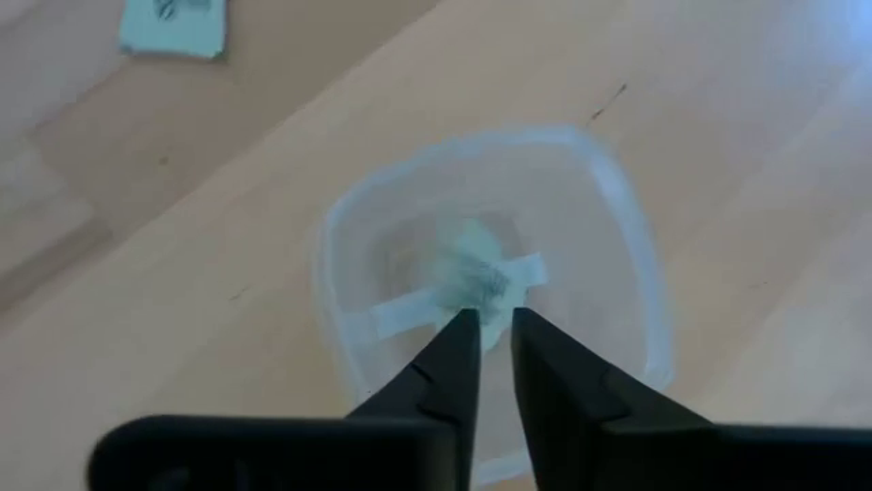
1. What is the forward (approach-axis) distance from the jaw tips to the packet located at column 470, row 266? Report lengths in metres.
0.055 m
